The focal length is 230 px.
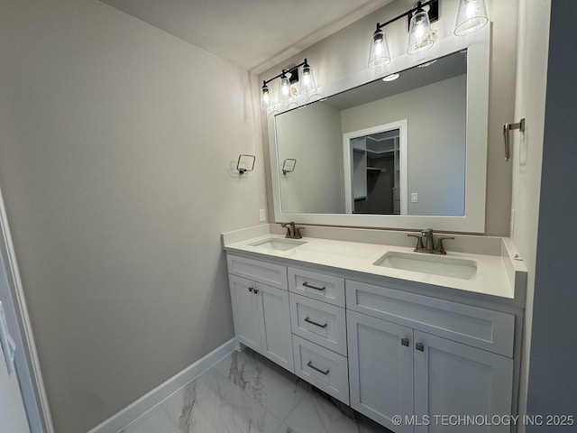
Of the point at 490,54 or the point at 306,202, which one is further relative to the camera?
the point at 306,202

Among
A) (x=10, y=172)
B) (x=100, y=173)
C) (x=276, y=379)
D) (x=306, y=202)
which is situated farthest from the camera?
(x=306, y=202)

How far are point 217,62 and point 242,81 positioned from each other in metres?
0.25

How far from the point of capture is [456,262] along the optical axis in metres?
1.19

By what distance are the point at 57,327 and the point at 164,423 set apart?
813mm

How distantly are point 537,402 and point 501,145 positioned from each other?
1.05 metres

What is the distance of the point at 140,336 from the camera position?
55.5 inches

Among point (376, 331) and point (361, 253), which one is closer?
point (376, 331)

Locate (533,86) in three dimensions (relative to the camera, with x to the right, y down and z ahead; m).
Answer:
(0.73, -0.39, 0.68)

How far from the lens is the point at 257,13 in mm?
1354

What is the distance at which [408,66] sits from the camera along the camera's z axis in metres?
1.33

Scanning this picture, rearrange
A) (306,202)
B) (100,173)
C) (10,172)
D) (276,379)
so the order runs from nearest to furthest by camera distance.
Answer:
(10,172) < (100,173) < (276,379) < (306,202)

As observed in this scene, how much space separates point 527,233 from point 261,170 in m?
1.81

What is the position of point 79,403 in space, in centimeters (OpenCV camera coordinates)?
(-109, 97, 119)

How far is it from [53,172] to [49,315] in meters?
0.69

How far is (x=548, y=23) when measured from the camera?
0.53m

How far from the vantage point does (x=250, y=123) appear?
202 cm

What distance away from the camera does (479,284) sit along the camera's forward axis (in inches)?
34.0

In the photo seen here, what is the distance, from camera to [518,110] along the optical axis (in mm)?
932

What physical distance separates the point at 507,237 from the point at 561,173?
0.77 meters

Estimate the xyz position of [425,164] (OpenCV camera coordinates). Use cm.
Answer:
(83, -31, 138)

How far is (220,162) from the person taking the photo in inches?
70.6

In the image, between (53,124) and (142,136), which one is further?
(142,136)
